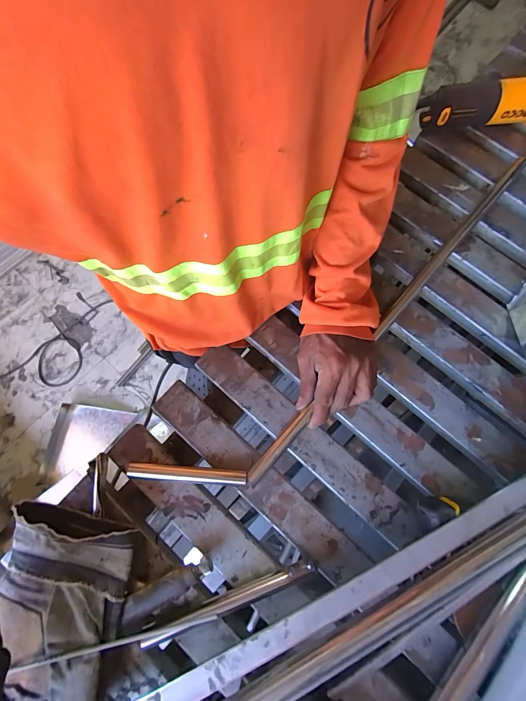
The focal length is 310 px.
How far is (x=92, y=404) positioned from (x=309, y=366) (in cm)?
117.2

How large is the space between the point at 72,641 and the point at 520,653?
44.1 cm

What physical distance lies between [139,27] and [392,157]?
27.4 cm

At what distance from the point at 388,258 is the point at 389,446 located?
269mm

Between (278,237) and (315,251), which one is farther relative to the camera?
(315,251)

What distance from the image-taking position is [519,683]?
0.29 m

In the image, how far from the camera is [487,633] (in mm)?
333

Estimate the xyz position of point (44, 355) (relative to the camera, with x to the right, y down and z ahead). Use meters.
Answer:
(-0.917, 0.019, 1.317)

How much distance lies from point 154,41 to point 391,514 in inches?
17.67

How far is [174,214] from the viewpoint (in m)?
0.22

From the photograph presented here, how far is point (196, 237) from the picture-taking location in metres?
0.24

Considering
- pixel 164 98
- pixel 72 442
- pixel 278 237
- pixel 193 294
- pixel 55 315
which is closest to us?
pixel 164 98

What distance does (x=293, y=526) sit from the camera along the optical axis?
0.36 m

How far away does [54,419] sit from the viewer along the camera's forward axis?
3.987ft

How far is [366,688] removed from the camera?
324 millimetres

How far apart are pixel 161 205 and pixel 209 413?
26.0cm

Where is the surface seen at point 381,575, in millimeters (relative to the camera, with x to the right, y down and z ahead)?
(119, 226, 312)

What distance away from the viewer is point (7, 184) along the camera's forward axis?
0.17 metres

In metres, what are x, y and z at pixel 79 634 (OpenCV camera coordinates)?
(-0.180, 0.278, 0.306)

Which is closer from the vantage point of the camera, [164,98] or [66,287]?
[164,98]

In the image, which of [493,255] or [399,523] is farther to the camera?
[493,255]

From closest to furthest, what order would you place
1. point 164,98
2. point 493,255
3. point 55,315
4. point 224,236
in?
1. point 164,98
2. point 224,236
3. point 493,255
4. point 55,315

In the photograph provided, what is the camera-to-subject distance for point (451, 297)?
0.45 metres
